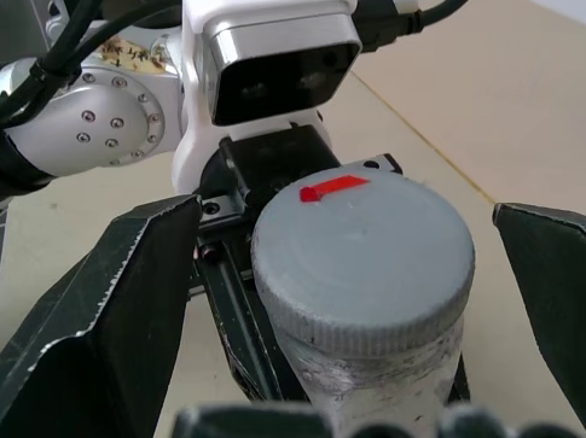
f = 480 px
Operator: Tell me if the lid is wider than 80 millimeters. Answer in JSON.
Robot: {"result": false}
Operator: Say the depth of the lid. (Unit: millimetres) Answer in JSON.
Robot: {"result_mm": 98}
